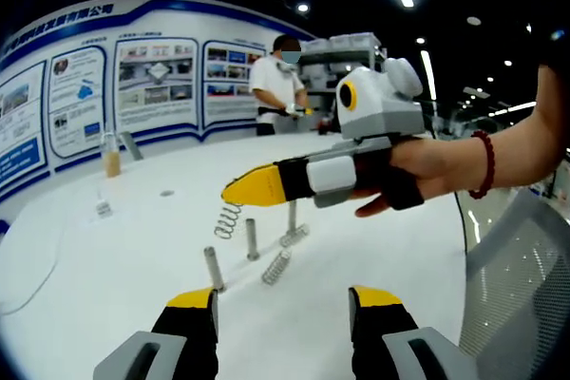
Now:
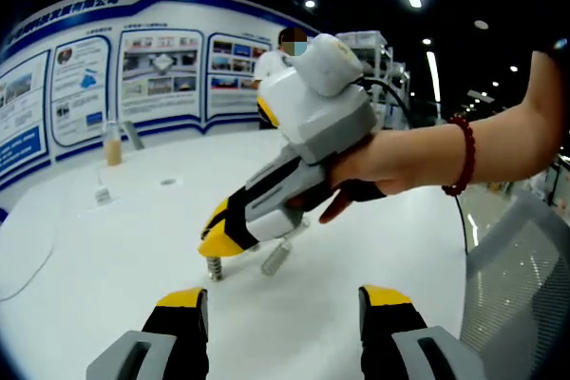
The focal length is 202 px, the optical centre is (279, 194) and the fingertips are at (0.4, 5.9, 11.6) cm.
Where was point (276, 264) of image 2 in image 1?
[277, 272]
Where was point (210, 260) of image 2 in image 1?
[211, 271]
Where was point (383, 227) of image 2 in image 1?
[384, 230]
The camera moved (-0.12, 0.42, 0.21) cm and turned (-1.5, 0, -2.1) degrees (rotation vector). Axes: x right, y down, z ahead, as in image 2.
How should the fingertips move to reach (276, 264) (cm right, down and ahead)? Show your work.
Match in image 1: (277, 272)
Lens distortion: small
Without the rotation = (277, 272) rotated by (1.5, 0, 2.1) degrees = (274, 266)
Disparity in x = 274 - 276 = -2 px, too small to triangulate
Depth by eye ~ 22.3 cm
Right of the camera ~ -0.3 cm
Down from the camera ~ 8.0 cm
Offset = (right, down, depth) - fingertips = (-0.3, 8.0, 22.3) - (0.4, 5.9, 11.6) = (-0.7, 2.1, 10.7) cm
Between the fingers? no
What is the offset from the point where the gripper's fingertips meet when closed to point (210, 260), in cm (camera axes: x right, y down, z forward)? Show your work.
Match in image 1: (211, 271)
Lens distortion: small
Without the rotation = (211, 271) rotated by (1.5, 0, 2.1) degrees = (209, 262)
Disparity in y = 262 - 260 = 2 px, too small to triangulate
Depth by eye ~ 18.7 cm
Right of the camera ~ -7.0 cm
Down from the camera ~ 6.7 cm
Offset = (right, down, depth) - fingertips = (-7.0, 6.7, 18.7) - (0.4, 5.9, 11.6) = (-7.4, 0.8, 7.1) cm
Between the fingers? no
